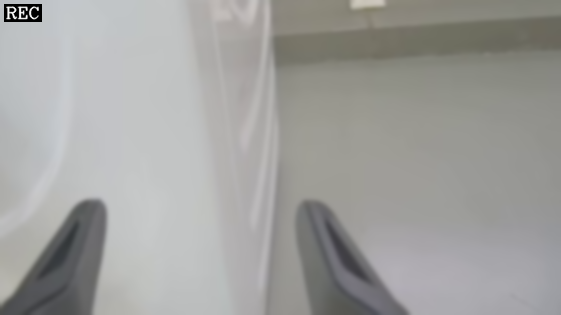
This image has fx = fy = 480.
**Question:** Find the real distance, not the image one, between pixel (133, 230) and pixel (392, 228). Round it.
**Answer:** Around 16 inches.

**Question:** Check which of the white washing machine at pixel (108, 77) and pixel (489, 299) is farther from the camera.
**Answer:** The farther one is pixel (489, 299).

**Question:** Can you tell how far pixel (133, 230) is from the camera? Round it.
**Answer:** The camera is 12 inches from pixel (133, 230).

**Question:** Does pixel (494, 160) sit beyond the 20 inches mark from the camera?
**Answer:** yes

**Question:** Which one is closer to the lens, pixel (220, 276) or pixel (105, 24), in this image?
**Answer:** pixel (105, 24)

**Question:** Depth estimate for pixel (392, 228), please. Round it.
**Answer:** Roughly 25 inches from the viewpoint.

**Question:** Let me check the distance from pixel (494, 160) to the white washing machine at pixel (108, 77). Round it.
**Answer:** I get 24 inches.

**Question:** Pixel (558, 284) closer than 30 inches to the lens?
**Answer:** yes

